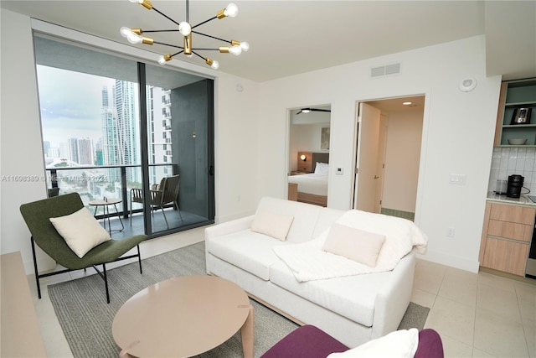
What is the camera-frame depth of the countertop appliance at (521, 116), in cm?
288.1
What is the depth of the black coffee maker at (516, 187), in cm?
288.1
